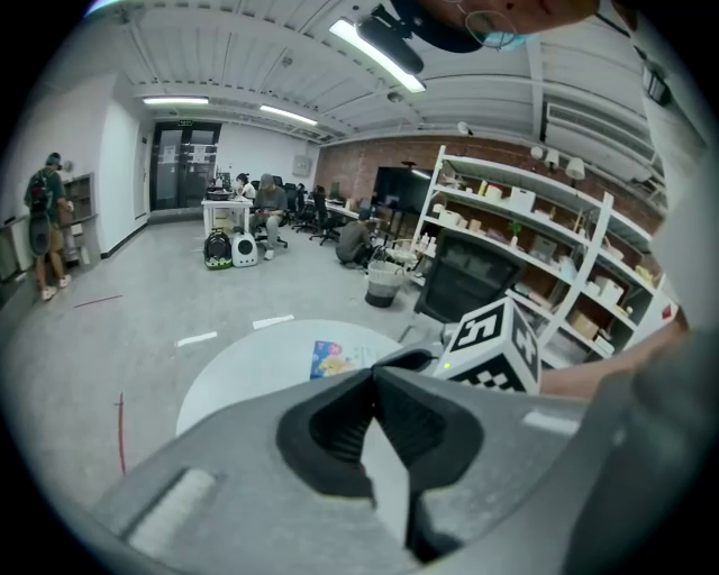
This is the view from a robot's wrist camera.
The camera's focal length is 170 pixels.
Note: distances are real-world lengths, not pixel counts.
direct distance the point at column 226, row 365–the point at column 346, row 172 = 455 cm.
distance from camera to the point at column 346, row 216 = 360 cm.
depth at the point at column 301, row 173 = 440 cm.
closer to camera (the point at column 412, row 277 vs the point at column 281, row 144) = The point at column 412, row 277.
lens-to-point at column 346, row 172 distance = 373 cm.
